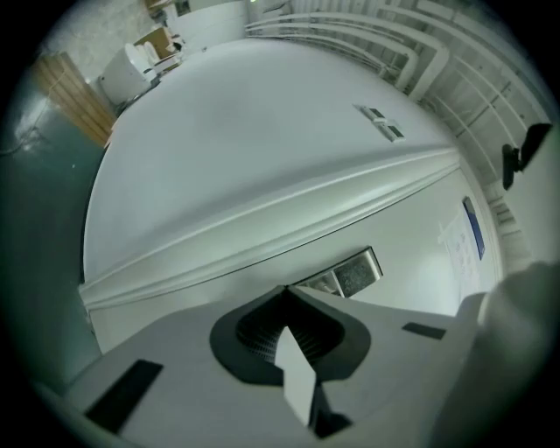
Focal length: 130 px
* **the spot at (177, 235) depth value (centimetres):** 22.5
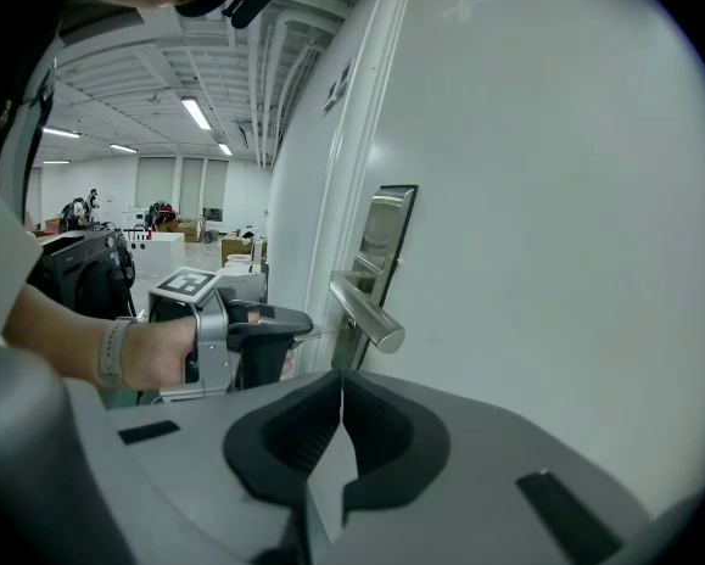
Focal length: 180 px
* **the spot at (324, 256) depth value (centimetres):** 37.2
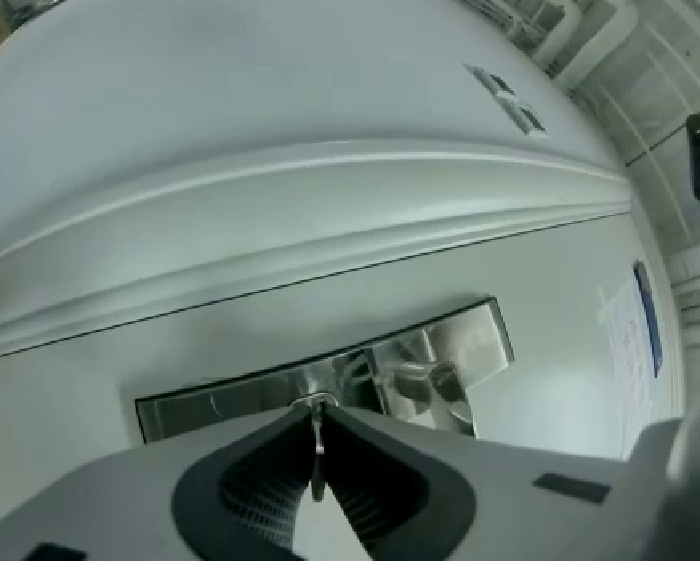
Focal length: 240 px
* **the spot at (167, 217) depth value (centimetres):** 15.3
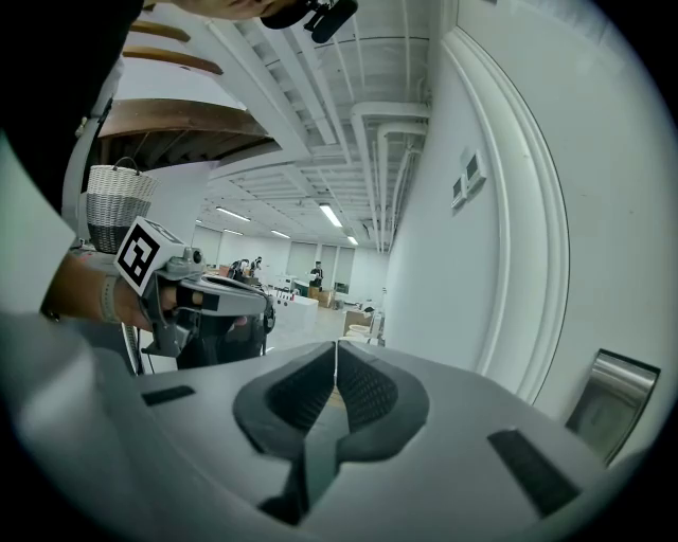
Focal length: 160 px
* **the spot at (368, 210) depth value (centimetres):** 294.7
